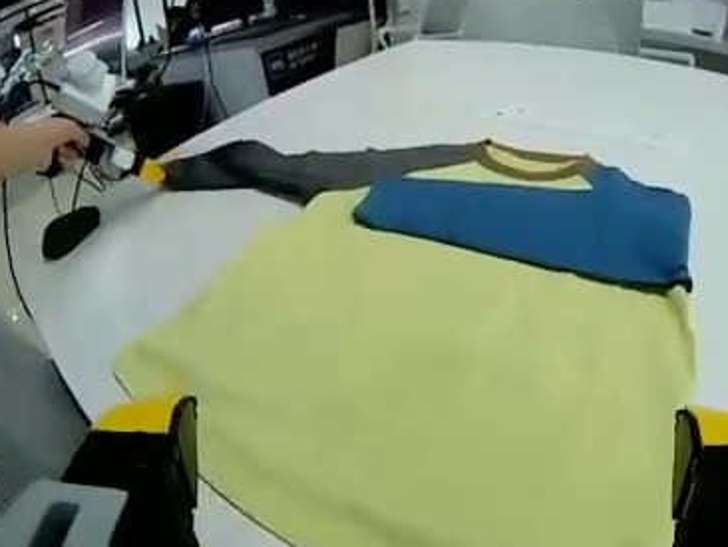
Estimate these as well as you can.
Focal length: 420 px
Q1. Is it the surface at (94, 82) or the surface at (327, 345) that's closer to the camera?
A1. surface at (327, 345)

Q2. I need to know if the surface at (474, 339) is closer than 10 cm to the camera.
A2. No.

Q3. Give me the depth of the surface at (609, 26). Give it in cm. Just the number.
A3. 188.1

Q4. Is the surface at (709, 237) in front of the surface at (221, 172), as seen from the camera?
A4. Yes.

